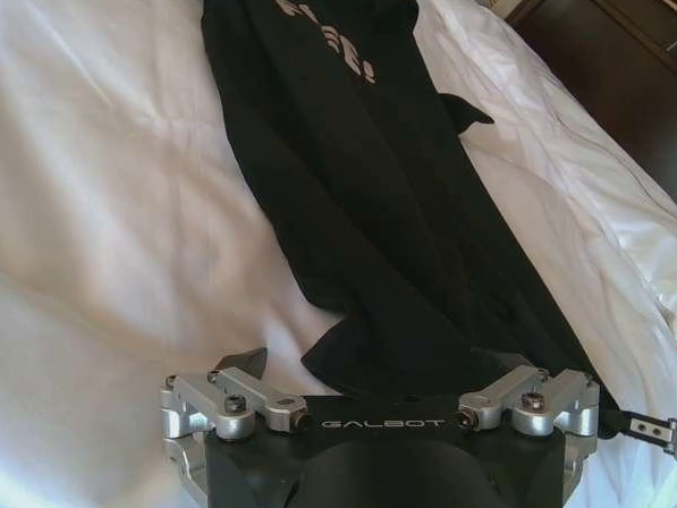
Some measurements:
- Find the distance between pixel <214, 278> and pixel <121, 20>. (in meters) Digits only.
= 0.182
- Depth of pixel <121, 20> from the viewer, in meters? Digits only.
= 0.269
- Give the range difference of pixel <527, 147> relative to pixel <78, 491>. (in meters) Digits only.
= 0.710
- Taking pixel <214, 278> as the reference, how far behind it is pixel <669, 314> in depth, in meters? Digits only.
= 0.480
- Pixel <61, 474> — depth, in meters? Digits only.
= 0.133
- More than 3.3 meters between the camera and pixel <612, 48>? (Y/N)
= N
